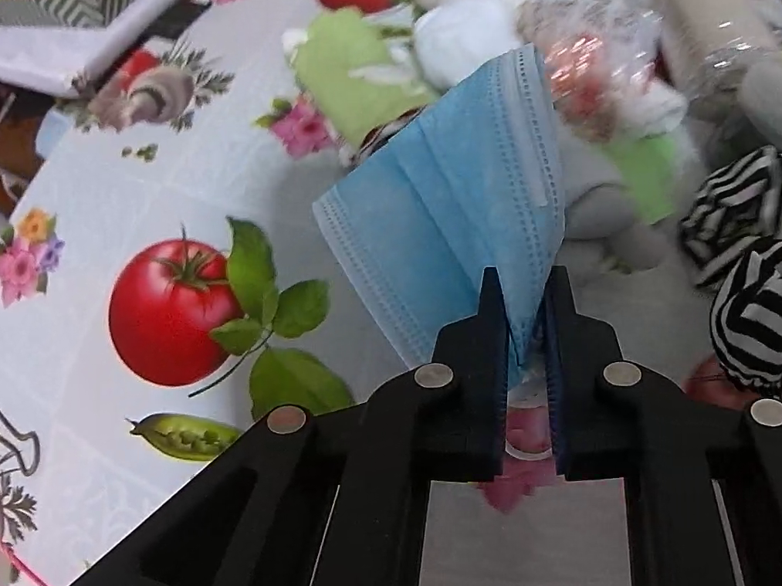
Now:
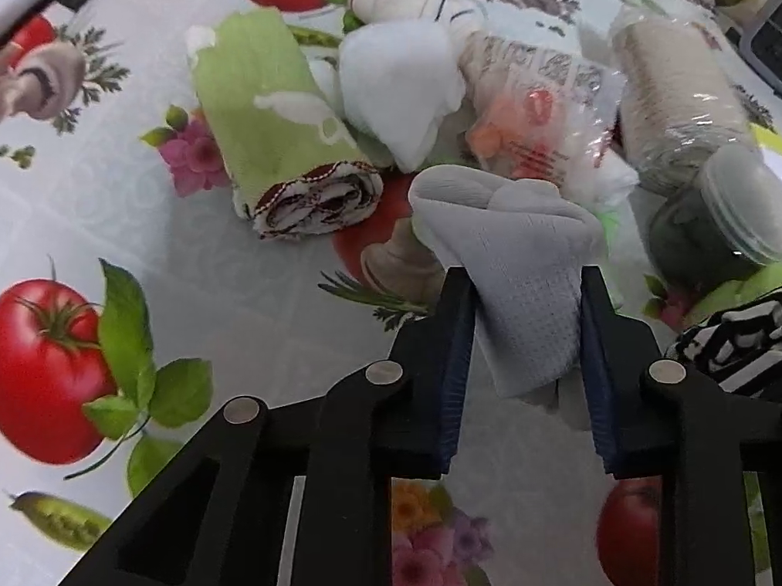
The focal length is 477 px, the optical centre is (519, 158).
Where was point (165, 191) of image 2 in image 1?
[280, 158]
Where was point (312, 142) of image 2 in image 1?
[401, 95]
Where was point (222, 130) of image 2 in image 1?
[324, 100]
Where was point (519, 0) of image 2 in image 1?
out of view
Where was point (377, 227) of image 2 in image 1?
hidden
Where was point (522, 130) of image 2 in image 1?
[574, 71]
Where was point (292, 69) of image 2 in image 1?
[376, 50]
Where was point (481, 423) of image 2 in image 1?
hidden
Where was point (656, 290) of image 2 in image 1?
hidden
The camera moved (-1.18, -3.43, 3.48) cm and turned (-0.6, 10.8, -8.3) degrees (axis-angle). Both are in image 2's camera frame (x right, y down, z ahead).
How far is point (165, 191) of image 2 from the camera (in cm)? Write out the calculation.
Match in image 1: (280, 158)
Lens distortion: too large to triangulate
Estimated depth ~ 14.9 cm
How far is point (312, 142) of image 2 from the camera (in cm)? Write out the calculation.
Match in image 1: (401, 95)
Lens distortion: too large to triangulate
Estimated depth ~ 15.8 cm
